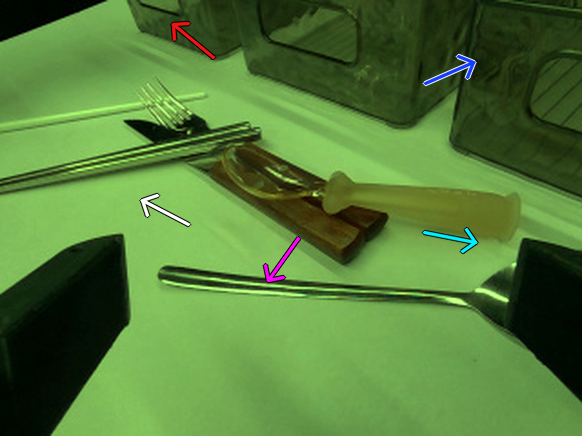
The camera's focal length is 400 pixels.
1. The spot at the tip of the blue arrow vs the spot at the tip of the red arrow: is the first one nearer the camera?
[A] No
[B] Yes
B
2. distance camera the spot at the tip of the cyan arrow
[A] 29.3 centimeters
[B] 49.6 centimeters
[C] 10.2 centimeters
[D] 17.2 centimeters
D
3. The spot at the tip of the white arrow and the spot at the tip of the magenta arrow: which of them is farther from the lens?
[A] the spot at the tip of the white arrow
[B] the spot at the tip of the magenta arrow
A
